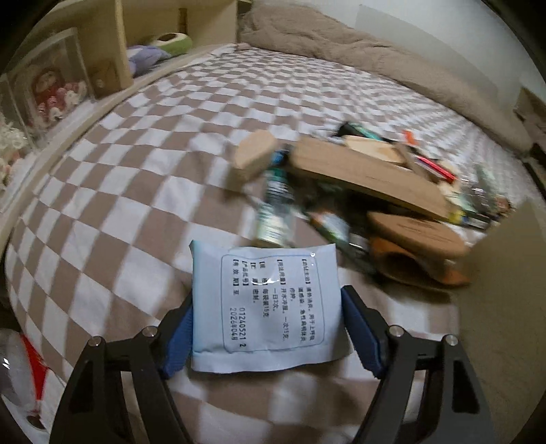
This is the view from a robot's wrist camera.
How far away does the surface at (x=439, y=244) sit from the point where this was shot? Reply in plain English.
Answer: It's 4.6 inches away.
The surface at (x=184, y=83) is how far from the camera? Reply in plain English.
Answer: 12.8 inches from the camera.
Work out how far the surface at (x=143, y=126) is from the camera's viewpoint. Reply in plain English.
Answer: Estimated at 8.7 inches.
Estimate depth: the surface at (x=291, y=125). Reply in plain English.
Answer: Depth: 10.2 inches.
